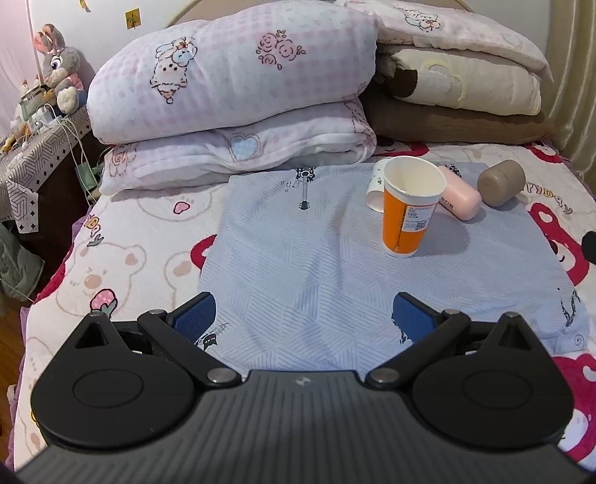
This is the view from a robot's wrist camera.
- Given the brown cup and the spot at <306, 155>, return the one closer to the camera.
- the brown cup
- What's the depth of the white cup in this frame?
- approximately 45.2 cm
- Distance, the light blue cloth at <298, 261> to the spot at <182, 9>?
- approximately 101.7 cm
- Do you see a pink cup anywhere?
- yep
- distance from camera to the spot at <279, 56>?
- approximately 41.6 cm
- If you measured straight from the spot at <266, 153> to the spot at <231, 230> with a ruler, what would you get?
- approximately 18.1 cm
